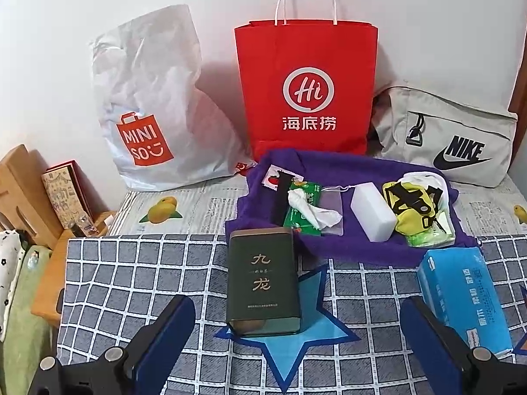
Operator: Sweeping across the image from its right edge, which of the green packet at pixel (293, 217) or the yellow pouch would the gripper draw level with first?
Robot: The yellow pouch.
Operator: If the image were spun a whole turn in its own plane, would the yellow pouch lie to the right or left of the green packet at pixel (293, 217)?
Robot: Right.
